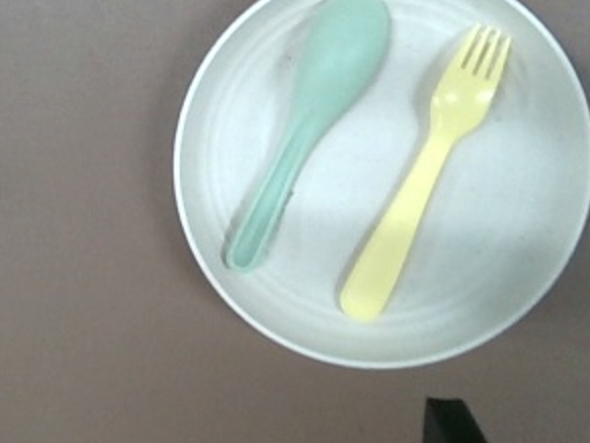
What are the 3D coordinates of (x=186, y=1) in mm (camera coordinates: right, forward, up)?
(-54, 379, 109)

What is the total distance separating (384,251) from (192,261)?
0.100 m

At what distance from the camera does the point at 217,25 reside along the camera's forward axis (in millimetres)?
383

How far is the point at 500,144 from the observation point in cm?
39.6

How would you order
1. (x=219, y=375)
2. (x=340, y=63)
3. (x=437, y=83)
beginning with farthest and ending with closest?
(x=219, y=375) > (x=437, y=83) > (x=340, y=63)

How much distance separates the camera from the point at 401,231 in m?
0.401

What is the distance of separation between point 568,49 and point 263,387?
0.236 meters

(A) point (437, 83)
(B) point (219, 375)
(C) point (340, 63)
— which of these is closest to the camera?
(C) point (340, 63)

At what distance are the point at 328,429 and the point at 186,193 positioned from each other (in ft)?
0.509

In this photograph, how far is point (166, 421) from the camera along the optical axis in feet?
1.434

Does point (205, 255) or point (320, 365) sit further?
point (320, 365)

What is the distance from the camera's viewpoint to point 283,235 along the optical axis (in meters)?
0.408

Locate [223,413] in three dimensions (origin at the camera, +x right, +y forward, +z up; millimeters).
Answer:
(-40, 437, -104)

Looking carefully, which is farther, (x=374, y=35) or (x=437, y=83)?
(x=437, y=83)

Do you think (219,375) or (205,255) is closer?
(205,255)

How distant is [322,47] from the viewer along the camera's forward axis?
36.5 centimetres

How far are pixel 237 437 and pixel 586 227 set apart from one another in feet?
0.711

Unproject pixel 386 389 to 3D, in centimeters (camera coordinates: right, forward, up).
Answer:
(4.9, 43.5, -8.9)

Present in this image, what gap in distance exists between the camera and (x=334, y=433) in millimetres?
441

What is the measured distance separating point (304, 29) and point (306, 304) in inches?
5.55

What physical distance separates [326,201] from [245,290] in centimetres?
6.1

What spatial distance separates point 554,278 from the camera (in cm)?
39.0

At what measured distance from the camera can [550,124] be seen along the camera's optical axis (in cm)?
38.6
